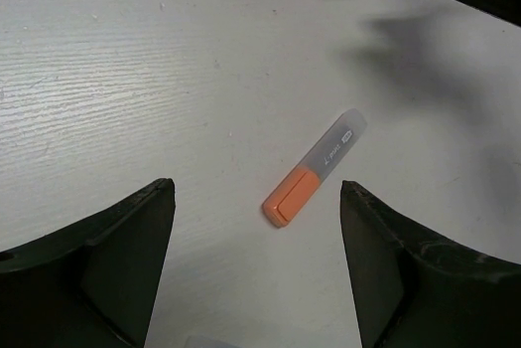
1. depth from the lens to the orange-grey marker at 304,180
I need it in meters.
0.289 meters
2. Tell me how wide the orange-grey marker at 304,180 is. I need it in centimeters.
2.4 centimeters
